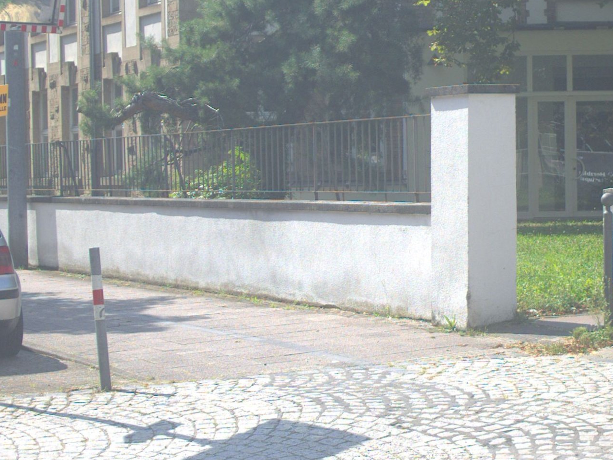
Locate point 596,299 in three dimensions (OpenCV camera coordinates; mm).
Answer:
(2510, 592, 14134)

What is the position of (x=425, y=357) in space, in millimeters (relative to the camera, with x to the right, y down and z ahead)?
(856, 910, 11818)

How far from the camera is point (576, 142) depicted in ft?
117

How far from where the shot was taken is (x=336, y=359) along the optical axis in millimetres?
11887

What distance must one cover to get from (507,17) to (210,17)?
8.69m

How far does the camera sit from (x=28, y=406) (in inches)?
410

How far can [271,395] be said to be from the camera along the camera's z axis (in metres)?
10.4

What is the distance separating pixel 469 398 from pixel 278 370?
2014 millimetres

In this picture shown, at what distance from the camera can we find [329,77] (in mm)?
26919

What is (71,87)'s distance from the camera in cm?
4174

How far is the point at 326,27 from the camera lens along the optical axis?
27.3m

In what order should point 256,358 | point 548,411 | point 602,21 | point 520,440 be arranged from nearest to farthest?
point 520,440 → point 548,411 → point 256,358 → point 602,21

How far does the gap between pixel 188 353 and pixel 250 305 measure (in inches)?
143

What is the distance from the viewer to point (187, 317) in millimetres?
15308

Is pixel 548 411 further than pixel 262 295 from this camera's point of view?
No

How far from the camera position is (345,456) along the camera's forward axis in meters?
8.50

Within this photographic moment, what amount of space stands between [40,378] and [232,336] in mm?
2288

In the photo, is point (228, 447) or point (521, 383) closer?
point (228, 447)

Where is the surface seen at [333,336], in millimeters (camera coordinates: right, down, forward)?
(215, 848, 13249)

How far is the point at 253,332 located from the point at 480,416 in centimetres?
483

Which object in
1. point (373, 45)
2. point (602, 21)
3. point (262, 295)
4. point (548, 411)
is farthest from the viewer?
point (602, 21)

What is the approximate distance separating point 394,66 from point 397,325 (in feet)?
42.4

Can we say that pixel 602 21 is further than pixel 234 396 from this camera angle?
Yes
